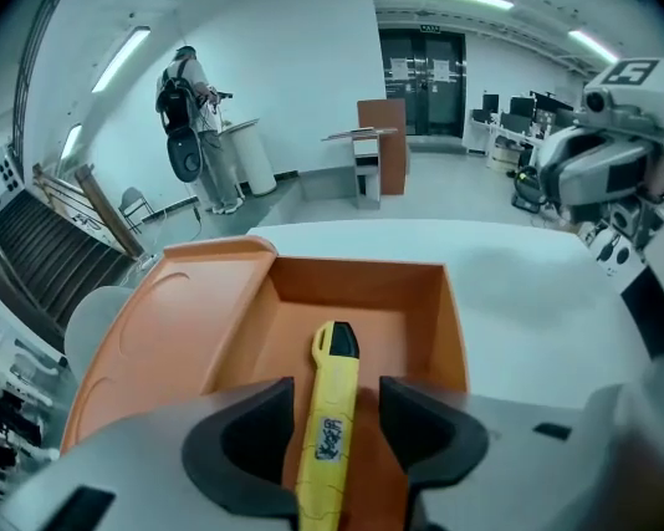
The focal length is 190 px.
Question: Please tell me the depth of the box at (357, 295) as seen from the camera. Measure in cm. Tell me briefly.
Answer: Roughly 16 cm.

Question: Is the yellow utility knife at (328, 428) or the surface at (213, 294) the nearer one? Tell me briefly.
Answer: The yellow utility knife at (328, 428) is closest.

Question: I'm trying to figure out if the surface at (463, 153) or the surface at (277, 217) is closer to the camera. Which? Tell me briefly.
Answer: The surface at (277, 217), I think.

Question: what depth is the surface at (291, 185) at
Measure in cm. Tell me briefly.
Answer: Approximately 212 cm.

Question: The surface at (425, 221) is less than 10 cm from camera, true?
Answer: Nope

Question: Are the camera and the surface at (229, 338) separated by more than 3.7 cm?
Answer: Yep

